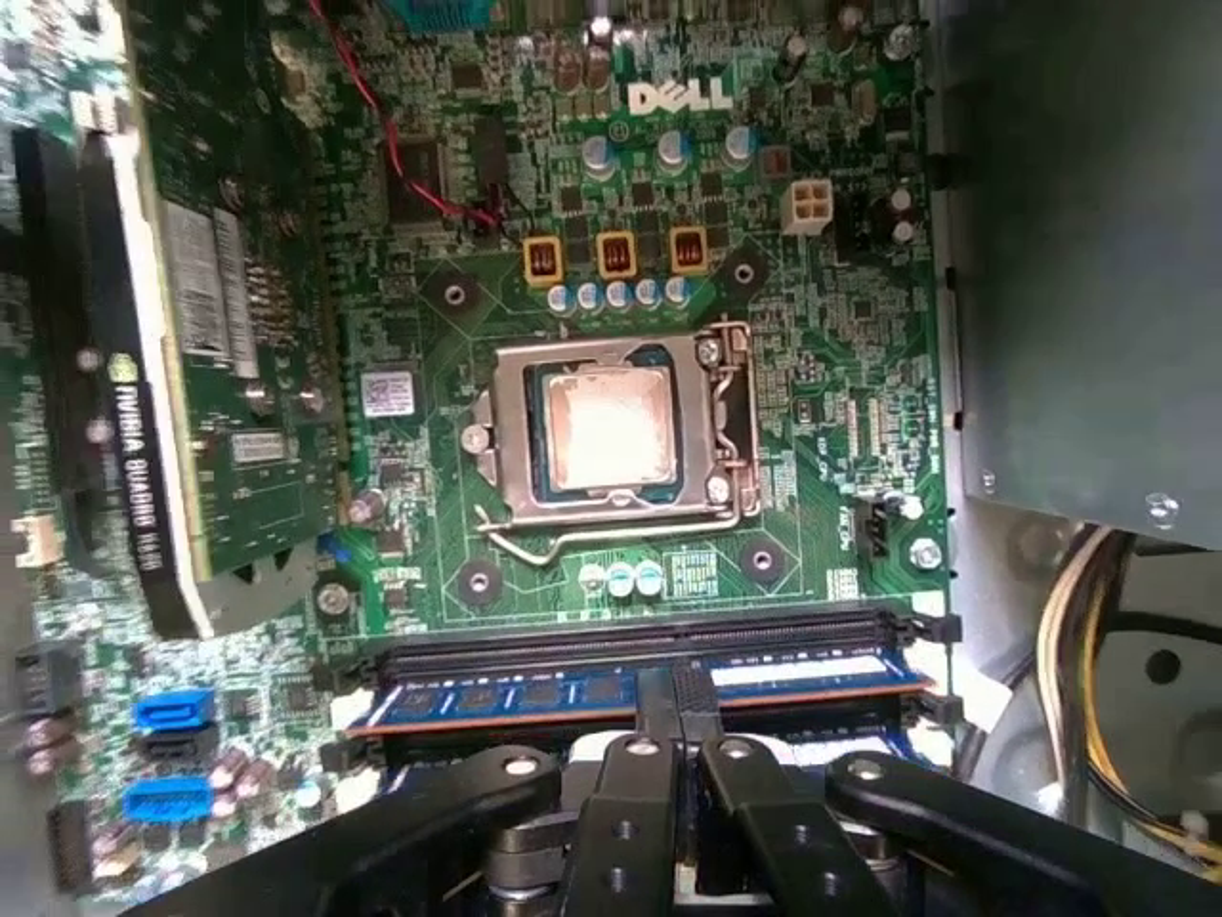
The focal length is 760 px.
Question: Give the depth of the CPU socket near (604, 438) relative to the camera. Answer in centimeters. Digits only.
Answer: 19.3

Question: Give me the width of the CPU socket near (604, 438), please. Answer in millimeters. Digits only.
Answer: 51

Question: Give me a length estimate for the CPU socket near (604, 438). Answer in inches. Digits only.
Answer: 2.9

